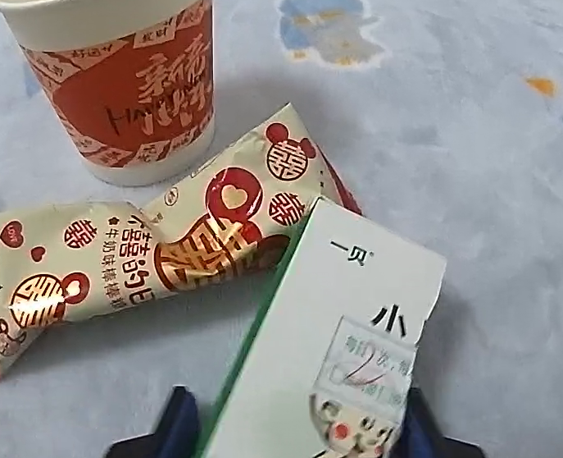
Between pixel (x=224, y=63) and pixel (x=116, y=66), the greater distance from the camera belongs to pixel (x=224, y=63).
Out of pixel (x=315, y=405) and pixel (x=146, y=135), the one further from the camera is pixel (x=146, y=135).
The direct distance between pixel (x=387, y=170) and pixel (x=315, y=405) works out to 4.0 inches.
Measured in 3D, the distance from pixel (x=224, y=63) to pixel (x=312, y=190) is 4.4 inches.
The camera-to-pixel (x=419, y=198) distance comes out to 6.5 inches.
